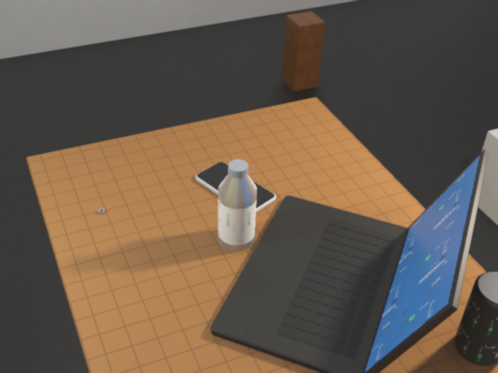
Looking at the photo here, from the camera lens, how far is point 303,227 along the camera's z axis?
1.089 meters

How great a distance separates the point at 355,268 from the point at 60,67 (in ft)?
9.052

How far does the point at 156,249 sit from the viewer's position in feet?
3.456

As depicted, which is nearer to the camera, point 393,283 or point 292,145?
point 393,283

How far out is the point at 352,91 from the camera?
10.929 feet

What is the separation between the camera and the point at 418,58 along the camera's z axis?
11.909ft

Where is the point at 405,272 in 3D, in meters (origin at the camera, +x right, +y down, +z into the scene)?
(0.227, 0.124, 0.956)

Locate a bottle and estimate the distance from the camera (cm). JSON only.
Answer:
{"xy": [236, 208], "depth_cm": 99.8}

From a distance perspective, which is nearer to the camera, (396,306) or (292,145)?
(396,306)

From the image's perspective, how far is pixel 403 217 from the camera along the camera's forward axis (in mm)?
1135

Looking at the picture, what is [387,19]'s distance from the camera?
4020 millimetres

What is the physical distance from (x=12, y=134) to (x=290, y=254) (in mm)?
2227

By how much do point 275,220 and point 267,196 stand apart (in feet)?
0.224

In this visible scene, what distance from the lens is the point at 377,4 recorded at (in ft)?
13.742

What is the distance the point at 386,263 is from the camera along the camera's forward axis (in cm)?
102.7

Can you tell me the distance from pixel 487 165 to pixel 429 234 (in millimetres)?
1716

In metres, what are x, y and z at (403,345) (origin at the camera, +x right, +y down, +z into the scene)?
(0.184, 0.190, 0.790)

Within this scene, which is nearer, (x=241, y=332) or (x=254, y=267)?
(x=241, y=332)
